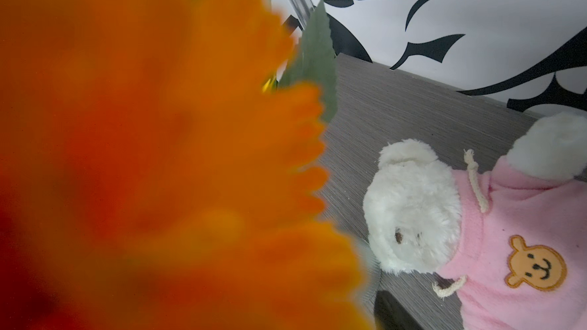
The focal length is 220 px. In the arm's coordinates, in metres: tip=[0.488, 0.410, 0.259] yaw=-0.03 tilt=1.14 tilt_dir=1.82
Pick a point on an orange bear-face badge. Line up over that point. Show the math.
Orange bear-face badge: pixel (535, 267)
Spot straight below the gripper: (408, 324)
Gap right in the image ≈ 0.113 m
Gap up in the image ≈ 0.029 m
Image right, in the arm's axes = (cos(yaw), sin(yaw)) = (cos(-0.03), sin(-0.03)) = (1.000, -0.030)
Image up, in the arm's axes = (-sin(yaw), cos(yaw)) = (0.030, 1.000)
Move = gap right × image right + gap up × image up = 0.113 × (1.000, -0.030) + 0.029 × (0.030, 1.000) = (0.114, 0.026) m
Goal = tip + move = (0.488, 0.410) + (0.114, 0.026) = (0.602, 0.436) m
Distance to move = √(0.114² + 0.026²) = 0.117 m
Lined up already (within 0.02 m)? 0.117 ≥ 0.02, so no
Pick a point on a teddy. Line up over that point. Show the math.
Teddy: pixel (413, 213)
Spot straight below the gripper: (408, 324)
Gap right in the image ≈ 0.042 m
Gap up in the image ≈ 0.077 m
Image right, in the arm's axes = (cos(yaw), sin(yaw)) = (cos(-0.03), sin(-0.03)) = (1.000, -0.030)
Image up, in the arm's axes = (-sin(yaw), cos(yaw)) = (0.030, 1.000)
Move = gap right × image right + gap up × image up = 0.042 × (1.000, -0.030) + 0.077 × (0.030, 1.000) = (0.044, 0.076) m
Goal = tip + move = (0.488, 0.410) + (0.044, 0.076) = (0.532, 0.486) m
Distance to move = √(0.044² + 0.076²) = 0.088 m
Lined up already (within 0.02 m)? 0.088 ≥ 0.02, so no
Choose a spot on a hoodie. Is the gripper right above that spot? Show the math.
Hoodie: pixel (551, 213)
Spot straight below the gripper: (408, 324)
Gap right in the image ≈ 0.132 m
Gap up in the image ≈ 0.060 m
Image right, in the arm's axes = (cos(yaw), sin(yaw)) = (cos(-0.03), sin(-0.03)) = (1.000, -0.030)
Image up, in the arm's axes = (-sin(yaw), cos(yaw)) = (0.030, 1.000)
Move = gap right × image right + gap up × image up = 0.132 × (1.000, -0.030) + 0.060 × (0.030, 1.000) = (0.134, 0.056) m
Goal = tip + move = (0.488, 0.410) + (0.134, 0.056) = (0.622, 0.466) m
Distance to move = √(0.134² + 0.056²) = 0.145 m
Lined up (within 0.02 m)? 0.145 ≥ 0.02, so no
